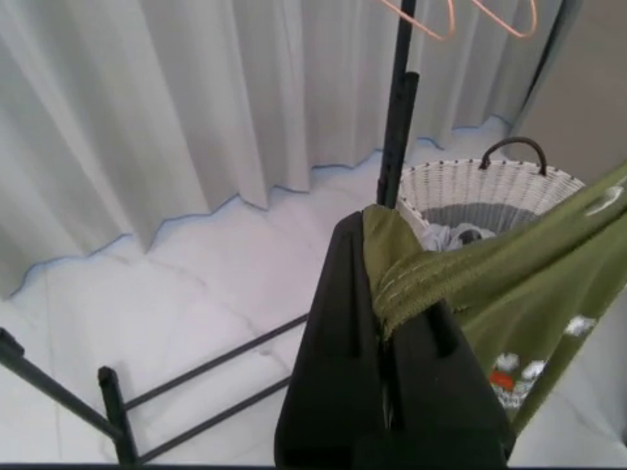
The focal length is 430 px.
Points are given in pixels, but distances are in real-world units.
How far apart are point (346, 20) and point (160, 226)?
35.50 inches

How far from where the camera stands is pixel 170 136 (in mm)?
1263

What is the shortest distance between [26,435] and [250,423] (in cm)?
54.9

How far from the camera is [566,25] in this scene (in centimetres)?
137.4

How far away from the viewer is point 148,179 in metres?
1.346

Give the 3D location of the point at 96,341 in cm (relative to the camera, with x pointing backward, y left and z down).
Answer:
(-122.0, 61.7, 30.4)

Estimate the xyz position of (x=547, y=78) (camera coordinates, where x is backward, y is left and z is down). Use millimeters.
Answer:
(-1480, -845, -562)

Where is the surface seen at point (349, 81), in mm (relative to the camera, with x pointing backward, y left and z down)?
(-1387, -120, -504)

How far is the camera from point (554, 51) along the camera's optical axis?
1432mm

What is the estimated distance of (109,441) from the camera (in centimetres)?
103.6

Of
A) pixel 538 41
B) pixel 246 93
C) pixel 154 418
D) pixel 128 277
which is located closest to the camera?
pixel 154 418

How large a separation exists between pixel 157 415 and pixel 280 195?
843 millimetres

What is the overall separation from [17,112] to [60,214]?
0.332m

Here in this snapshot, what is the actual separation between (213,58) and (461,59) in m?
0.863

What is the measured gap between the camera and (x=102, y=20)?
0.997 meters

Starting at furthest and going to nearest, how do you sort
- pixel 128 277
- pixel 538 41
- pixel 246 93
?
1. pixel 538 41
2. pixel 128 277
3. pixel 246 93

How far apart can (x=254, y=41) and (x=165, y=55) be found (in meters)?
0.237

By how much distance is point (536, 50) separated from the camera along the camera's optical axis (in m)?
1.613

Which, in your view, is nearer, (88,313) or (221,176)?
(88,313)

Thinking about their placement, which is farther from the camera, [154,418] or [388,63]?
[388,63]

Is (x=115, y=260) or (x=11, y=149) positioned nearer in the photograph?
(x=11, y=149)

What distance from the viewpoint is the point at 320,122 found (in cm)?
147.6

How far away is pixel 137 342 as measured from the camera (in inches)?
47.72
